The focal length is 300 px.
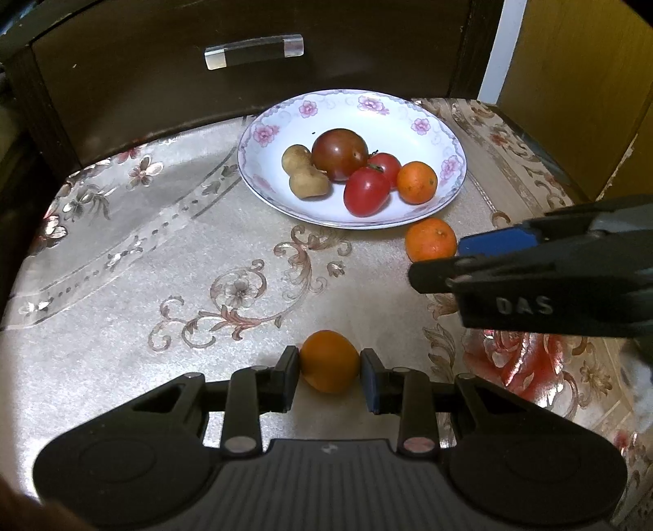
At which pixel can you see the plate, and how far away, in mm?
[408, 114], 253 mm

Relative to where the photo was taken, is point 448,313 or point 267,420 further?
point 448,313

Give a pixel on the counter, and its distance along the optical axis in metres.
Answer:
[163,253], 0.204 metres

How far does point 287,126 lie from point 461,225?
178 millimetres

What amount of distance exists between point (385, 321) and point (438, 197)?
97 mm

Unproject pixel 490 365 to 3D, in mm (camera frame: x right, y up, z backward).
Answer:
(102, -52, -167)

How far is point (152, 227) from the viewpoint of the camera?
0.708 ft

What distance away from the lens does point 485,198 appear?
235 millimetres

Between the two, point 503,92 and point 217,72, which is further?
point 503,92

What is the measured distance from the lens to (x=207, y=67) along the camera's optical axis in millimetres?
218

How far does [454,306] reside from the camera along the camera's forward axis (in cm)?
18.7

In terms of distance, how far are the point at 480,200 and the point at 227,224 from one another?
0.693ft

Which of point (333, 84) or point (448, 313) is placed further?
point (333, 84)

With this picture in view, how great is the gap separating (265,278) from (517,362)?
0.579 feet

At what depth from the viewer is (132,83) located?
0.657 ft

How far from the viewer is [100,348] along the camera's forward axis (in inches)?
6.43

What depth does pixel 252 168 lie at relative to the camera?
0.213 metres

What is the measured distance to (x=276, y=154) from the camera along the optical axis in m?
0.242

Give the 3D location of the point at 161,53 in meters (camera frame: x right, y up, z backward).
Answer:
(-0.155, 0.213, -0.188)
